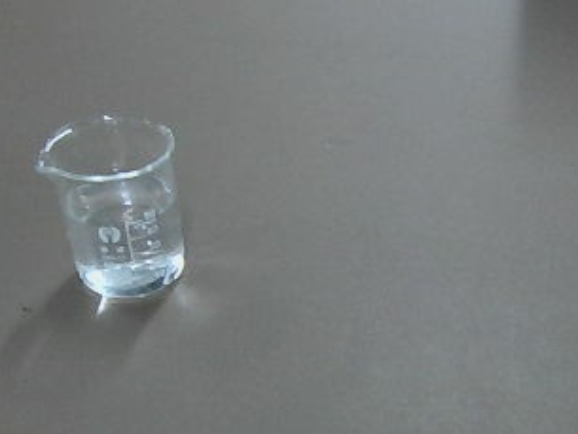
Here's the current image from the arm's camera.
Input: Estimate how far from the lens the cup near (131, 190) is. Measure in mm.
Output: 333
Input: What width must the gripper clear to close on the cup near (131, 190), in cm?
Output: 4.3
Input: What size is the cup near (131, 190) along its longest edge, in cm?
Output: 7.5
